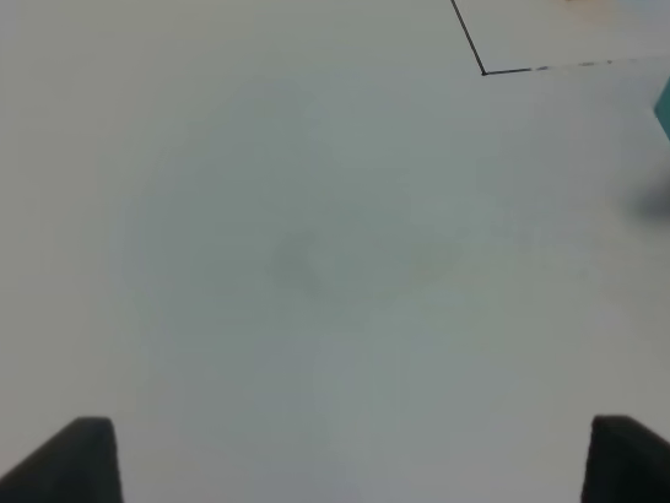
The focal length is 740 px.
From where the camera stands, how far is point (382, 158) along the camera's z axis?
48.5 centimetres

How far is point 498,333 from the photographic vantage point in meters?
0.409

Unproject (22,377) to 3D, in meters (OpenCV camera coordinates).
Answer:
(-0.163, 0.066, 0.392)

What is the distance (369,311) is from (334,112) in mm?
161

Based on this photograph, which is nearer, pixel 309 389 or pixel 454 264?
pixel 309 389

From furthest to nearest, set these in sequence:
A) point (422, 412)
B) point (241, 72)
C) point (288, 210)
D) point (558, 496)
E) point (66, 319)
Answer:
point (241, 72) → point (288, 210) → point (66, 319) → point (422, 412) → point (558, 496)

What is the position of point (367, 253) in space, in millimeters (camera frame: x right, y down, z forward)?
(19, 1, 440)

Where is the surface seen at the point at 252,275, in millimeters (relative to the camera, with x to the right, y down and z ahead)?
(-48, 14, 431)

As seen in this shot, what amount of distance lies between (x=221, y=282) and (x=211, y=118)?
13.5 centimetres

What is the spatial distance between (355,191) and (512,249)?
0.336 feet

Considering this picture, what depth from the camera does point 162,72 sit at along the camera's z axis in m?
0.533

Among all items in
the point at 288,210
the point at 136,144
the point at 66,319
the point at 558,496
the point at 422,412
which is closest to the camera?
the point at 558,496

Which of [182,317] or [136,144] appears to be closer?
[182,317]

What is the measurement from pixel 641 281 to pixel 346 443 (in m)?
0.195

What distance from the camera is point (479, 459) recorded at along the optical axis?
0.367m

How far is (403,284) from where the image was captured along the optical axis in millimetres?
428

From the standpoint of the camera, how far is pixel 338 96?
0.520 metres

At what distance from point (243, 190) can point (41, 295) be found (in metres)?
0.133

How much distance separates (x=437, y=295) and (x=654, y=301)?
4.75 inches

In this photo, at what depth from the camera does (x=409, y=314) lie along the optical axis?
416 mm

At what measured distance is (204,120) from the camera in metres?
0.505

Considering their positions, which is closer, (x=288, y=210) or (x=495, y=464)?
(x=495, y=464)

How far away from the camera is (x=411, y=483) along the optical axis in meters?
0.360
